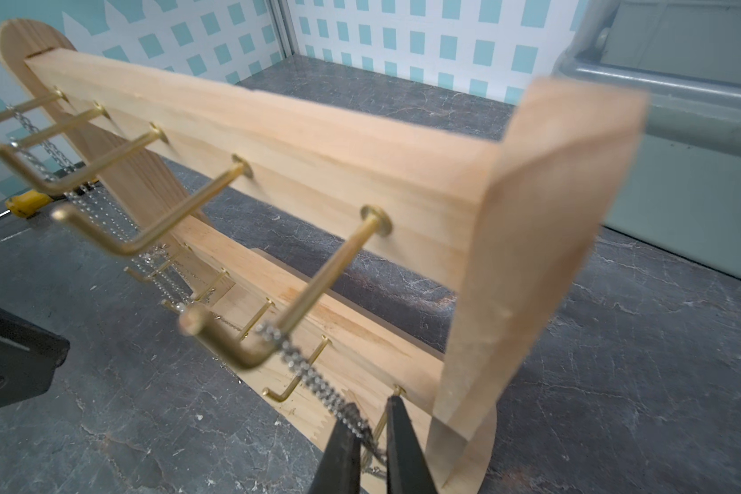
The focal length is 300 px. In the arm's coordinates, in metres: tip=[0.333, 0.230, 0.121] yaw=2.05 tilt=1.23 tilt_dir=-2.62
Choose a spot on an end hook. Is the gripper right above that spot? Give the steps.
End hook: at (319, 276)
Where the gripper would land: (372, 428)
Error right in the picture ~ -0.001 m
Error up in the picture ~ 0.003 m
Picture right, in the arm's axes = (cos(yaw), sin(yaw)) = (cos(2.05), sin(2.05)) = (-0.461, 0.887)
Picture up, in the arm's axes = (-sin(yaw), cos(yaw)) = (-0.887, -0.461)
Move = error right * picture right + error up * picture up = -0.001 * (-0.461, 0.887) + 0.003 * (-0.887, -0.461) = (-0.002, -0.002) m
Goal = tip + move = (0.333, 0.230) + (-0.002, -0.002) = (0.331, 0.228) m
Length of the move = sqrt((-0.002)**2 + (-0.002)**2) = 0.003 m
Lined up (within 0.02 m)? 0.003 < 0.02, so yes
